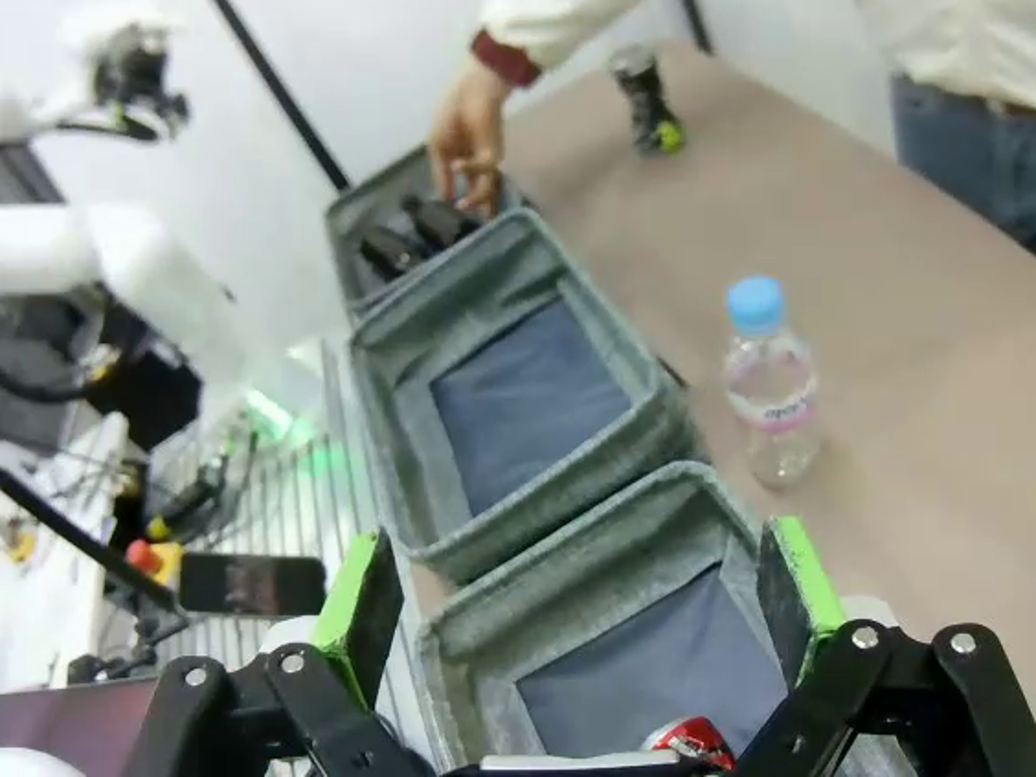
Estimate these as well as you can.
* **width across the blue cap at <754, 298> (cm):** 3.0
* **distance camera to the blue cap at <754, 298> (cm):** 34.8
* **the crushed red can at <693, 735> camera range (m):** 0.333
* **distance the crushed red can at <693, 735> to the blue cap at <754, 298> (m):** 0.251
